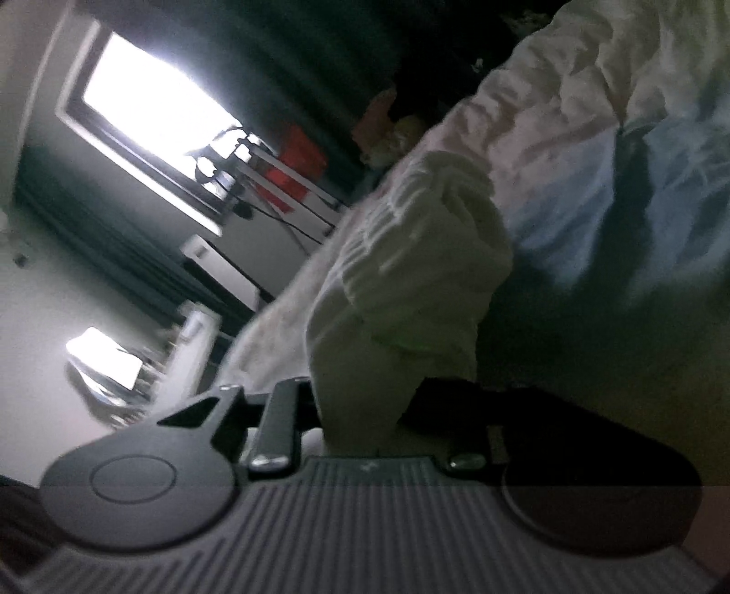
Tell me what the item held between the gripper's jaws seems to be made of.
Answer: It seems to be made of soft fabric.
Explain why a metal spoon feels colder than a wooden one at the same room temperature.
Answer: Metal conducts heat away from your hand faster than wood does.
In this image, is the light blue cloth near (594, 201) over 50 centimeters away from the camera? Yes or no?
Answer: No
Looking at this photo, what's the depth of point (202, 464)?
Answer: Roughly 5 centimeters
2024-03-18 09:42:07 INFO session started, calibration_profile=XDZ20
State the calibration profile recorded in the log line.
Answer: The calibration profile is XDZ20.
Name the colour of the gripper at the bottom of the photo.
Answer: Dark grey and black
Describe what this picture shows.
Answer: A dark gripper holds up a bunched piece of whitish cloth over a rumpled fabric surface in a dim room, with a bright window and dark curtains in the tilted background.
